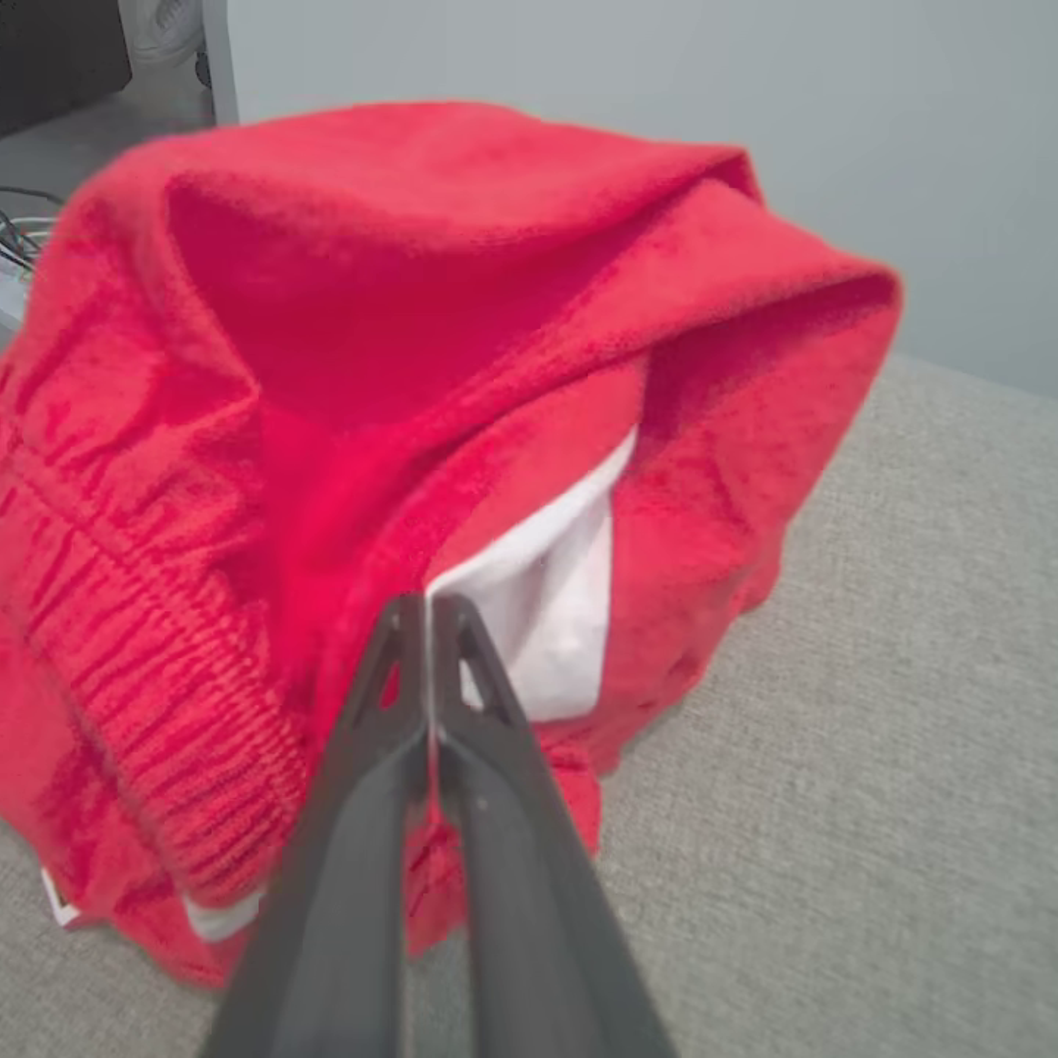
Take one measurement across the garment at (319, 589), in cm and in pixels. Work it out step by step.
Real size ≈ 17.2 cm
Opposite edges: (141, 943), (555, 126)
Size in the image = √((555 - 141)² + (943 - 126)²) = 916 px
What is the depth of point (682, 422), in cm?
12.1
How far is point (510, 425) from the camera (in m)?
0.115
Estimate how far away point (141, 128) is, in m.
1.266
